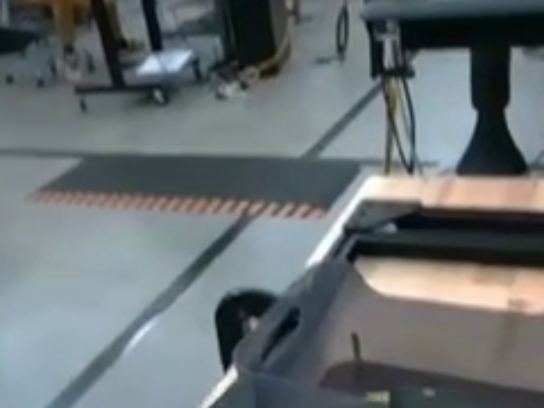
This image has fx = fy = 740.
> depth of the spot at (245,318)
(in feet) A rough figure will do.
2 feet
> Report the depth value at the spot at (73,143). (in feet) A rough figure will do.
13 feet
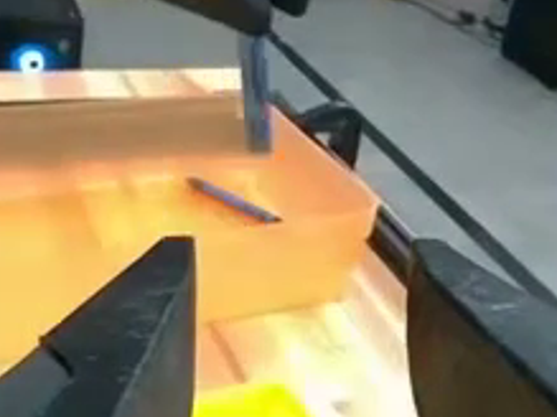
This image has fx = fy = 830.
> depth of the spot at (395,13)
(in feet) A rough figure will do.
14 feet
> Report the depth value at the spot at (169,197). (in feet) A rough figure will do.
2 feet
